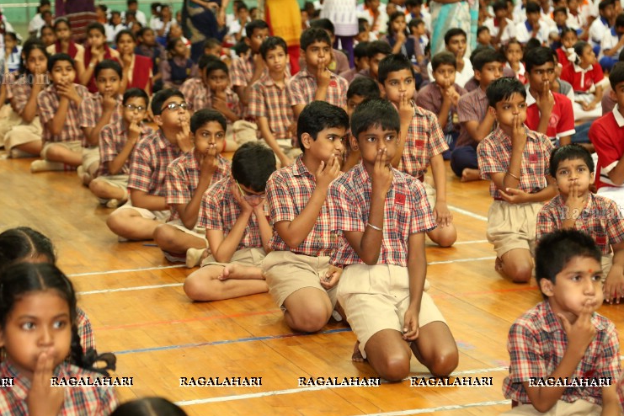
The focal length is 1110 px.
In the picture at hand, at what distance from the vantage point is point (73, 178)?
8.16 m

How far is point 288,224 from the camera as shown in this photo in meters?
4.35

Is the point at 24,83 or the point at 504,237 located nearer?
the point at 504,237

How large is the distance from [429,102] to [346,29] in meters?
3.64

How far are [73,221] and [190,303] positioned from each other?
2011 millimetres

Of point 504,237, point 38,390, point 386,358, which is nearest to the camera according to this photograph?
point 38,390

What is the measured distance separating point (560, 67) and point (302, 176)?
6.05 metres

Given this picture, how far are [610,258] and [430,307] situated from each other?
1.21 meters

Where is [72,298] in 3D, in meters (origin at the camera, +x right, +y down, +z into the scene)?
(-0.54, 0.20, 2.49)

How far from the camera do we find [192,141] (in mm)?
5971

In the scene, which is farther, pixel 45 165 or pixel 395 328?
pixel 45 165

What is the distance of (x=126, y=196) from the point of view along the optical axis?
23.1 feet

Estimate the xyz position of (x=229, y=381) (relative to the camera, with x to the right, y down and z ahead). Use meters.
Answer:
(-0.29, 0.61, 3.91)

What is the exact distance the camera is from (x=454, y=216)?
21.4 ft

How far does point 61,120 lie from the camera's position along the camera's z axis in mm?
8152

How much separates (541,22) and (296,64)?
4.50 m

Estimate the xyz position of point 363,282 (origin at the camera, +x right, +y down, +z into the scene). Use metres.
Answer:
(0.18, 0.27, 3.97)

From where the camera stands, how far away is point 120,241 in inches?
246

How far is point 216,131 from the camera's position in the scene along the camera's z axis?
5343mm

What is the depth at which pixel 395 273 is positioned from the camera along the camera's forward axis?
156 inches

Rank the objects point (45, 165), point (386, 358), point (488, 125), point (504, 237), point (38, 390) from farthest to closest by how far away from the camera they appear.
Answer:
point (45, 165)
point (488, 125)
point (504, 237)
point (386, 358)
point (38, 390)

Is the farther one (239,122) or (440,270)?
(239,122)

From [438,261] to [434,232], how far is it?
25cm
